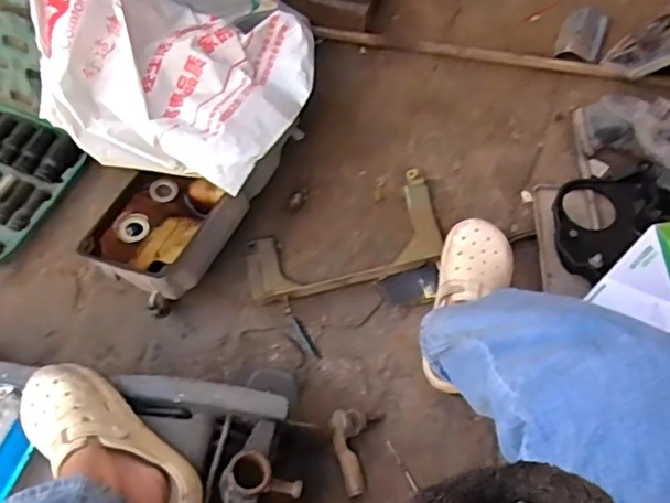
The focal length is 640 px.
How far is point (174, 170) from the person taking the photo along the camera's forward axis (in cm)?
98.2

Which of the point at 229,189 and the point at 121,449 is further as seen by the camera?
the point at 229,189

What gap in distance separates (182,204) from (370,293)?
0.336 metres

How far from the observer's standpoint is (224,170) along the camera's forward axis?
87.0 cm

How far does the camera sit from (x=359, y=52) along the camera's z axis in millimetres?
1238

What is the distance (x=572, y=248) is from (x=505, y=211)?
158mm

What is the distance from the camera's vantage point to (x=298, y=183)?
109.4 cm

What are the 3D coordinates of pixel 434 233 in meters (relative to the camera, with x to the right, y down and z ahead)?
(0.163, -0.030, 1.041)

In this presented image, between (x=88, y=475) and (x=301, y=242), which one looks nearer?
(x=88, y=475)

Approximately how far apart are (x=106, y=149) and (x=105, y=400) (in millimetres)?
379

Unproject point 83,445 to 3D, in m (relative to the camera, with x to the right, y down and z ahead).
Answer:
(-0.265, 0.204, 0.683)

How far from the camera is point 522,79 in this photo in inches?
47.44

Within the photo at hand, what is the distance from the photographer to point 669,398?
1.457 ft

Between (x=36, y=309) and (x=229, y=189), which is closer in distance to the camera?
(x=229, y=189)

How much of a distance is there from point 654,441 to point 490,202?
668 mm

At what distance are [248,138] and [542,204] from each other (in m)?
0.490

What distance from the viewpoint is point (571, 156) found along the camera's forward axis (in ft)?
3.629

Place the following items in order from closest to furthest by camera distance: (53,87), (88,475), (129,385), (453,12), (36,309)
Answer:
(88,475)
(129,385)
(53,87)
(36,309)
(453,12)

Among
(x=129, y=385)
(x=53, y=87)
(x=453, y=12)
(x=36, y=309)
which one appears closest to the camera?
(x=129, y=385)

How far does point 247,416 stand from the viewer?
2.619 ft

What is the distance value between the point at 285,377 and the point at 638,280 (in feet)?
1.539

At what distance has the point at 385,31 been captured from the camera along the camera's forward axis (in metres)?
1.251

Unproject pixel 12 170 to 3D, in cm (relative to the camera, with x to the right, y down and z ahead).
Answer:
(-52.9, -13.3, 106.7)
